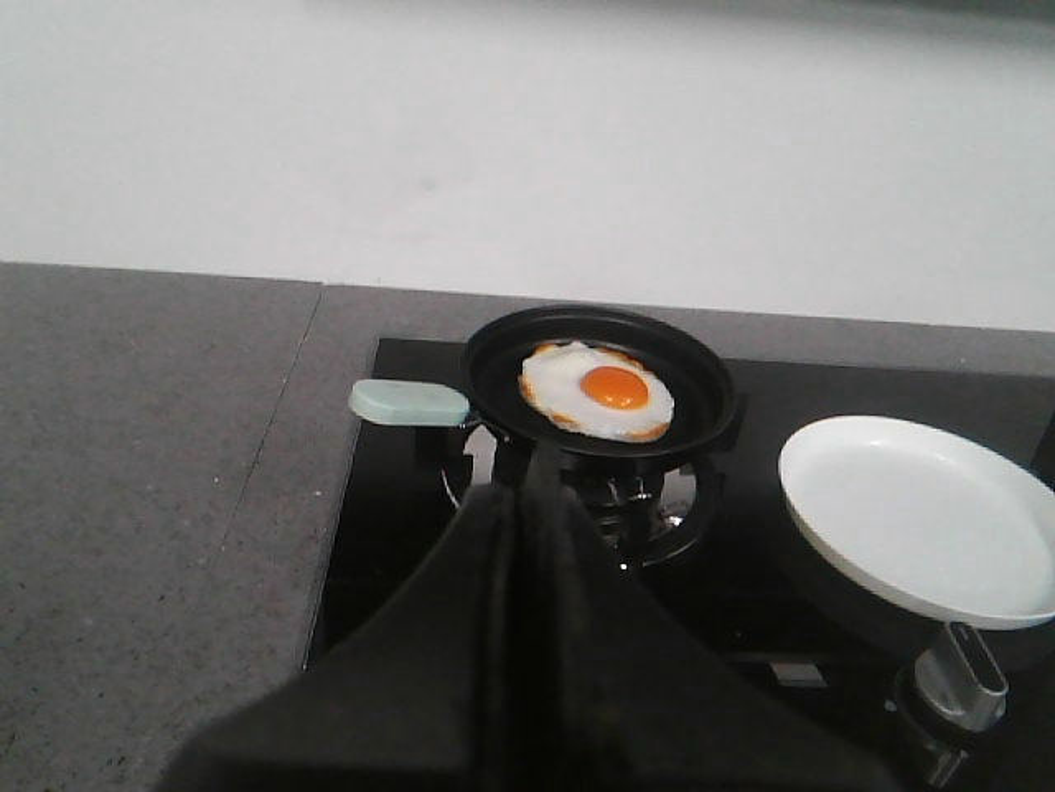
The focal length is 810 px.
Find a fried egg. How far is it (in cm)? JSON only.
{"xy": [595, 393], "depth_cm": 47.7}
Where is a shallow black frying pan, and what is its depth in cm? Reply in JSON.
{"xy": [493, 367], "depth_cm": 49.6}
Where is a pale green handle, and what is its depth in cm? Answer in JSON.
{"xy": [406, 401], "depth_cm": 39.1}
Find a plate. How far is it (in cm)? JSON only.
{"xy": [917, 515], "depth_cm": 52.1}
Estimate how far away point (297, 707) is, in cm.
6.2
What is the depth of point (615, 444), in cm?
43.1
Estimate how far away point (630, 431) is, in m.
0.450
